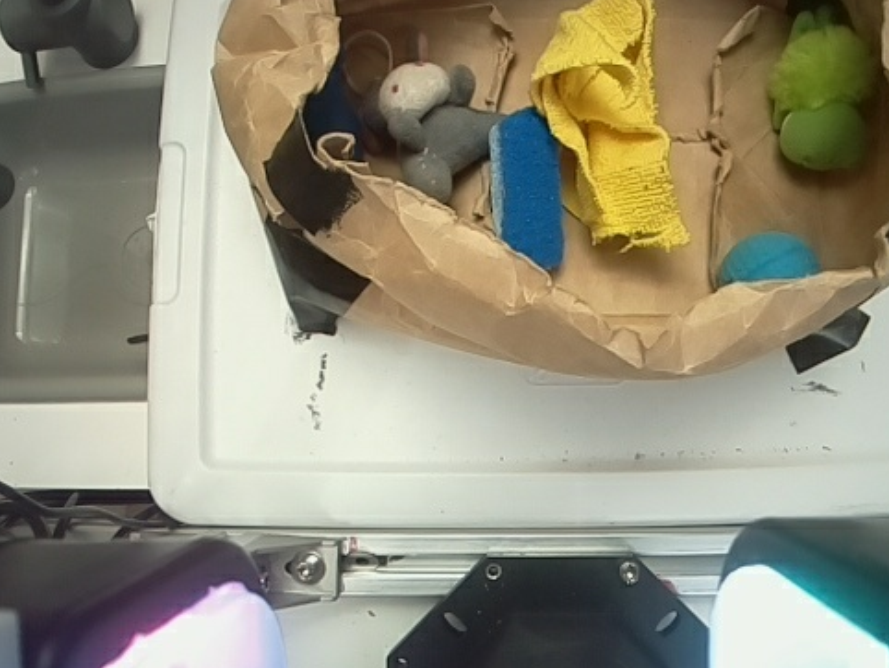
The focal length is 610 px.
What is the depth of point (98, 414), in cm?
32.5
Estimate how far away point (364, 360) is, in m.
0.295
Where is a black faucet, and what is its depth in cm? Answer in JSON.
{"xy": [23, 2], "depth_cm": 29.6}
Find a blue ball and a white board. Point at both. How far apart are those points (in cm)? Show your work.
Blue ball: at (768, 261), depth ≈ 24.3 cm
White board: at (578, 436), depth ≈ 28.8 cm
Difference in the image plane ≈ 10.3 cm
Depth difference = 28.8 - 24.3 = 4.5 cm
Total distance = sqrt(difference in the image plane^2 + depth difference^2) = sqrt(10.3^2 + 4.5^2) = 11.2 cm
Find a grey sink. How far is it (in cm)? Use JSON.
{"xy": [41, 261], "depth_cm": 39.4}
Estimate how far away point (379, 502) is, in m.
0.288
